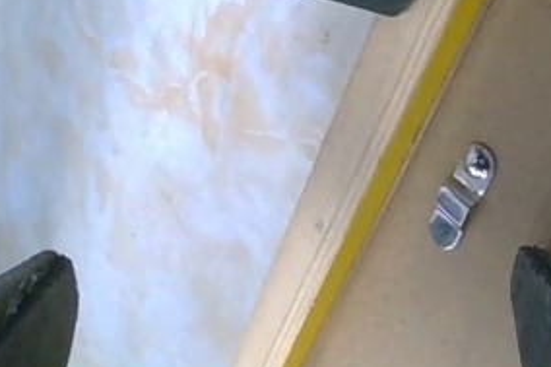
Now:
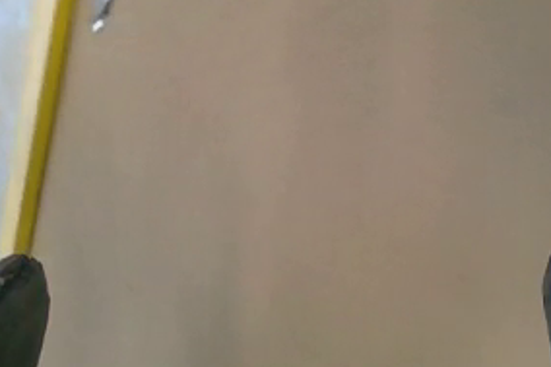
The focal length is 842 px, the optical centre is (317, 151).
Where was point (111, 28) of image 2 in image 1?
out of view
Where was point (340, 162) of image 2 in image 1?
out of view
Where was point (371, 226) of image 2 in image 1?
out of view
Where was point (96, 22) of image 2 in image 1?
out of view
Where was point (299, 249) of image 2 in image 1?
out of view
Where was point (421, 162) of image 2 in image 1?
out of view
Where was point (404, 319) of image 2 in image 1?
out of view
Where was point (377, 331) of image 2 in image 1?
out of view
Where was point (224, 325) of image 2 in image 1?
out of view
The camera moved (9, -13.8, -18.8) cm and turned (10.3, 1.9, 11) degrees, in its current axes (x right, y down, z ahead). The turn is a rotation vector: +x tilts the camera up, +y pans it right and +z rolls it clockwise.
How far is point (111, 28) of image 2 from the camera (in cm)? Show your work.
Match in image 1: out of view, so can't triangulate
Estimated depth ≈ 31.1 cm
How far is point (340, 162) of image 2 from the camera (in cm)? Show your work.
Match in image 1: out of view, so can't triangulate
Estimated depth ≈ 24.3 cm
